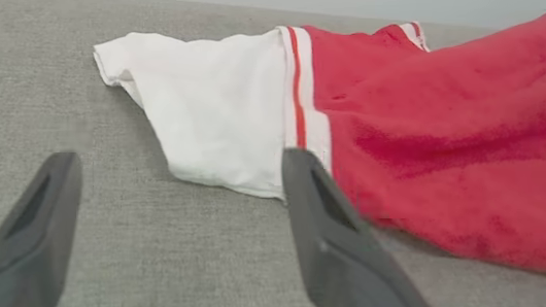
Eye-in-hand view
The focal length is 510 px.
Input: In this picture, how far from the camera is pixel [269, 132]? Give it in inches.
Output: 8.6 in
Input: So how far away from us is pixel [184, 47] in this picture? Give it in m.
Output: 0.256 m
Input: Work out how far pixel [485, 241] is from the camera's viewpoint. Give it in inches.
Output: 8.3 in
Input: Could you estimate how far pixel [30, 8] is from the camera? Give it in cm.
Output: 29.3 cm
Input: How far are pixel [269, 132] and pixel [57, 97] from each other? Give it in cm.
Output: 10.6 cm
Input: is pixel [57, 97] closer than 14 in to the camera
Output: yes
